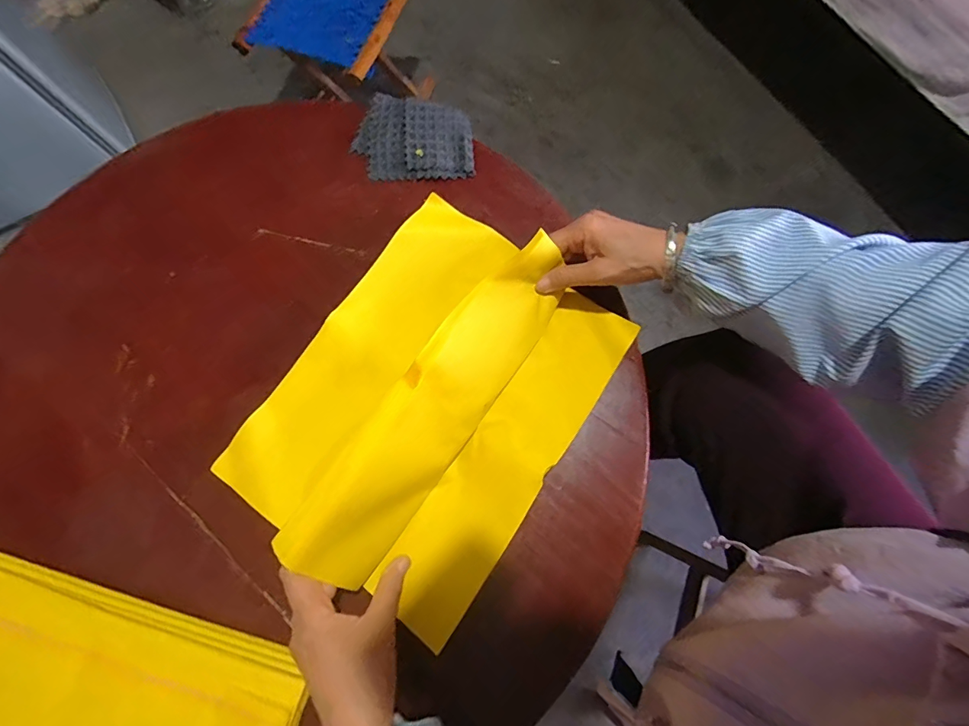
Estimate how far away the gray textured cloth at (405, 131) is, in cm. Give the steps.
Opposite edges: (351, 143), (473, 143)
Real size ~ 14.4 cm
Size in the image = 473 - 351 = 122 px
Focal length ~ 440 px
Distance = focal length * real size / size in the image = 440 * 14.4 / 122 = 51.9 cm
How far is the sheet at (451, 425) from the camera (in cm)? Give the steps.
Opposite edges: (542, 229), (323, 582)
Real size ~ 37.4 cm
Size in the image = sqrt((542 - 323)**2 + (582 - 229)**2) = 415 px
Distance = focal length * real size / size in the image = 440 * 37.4 / 415 = 39.7 cm
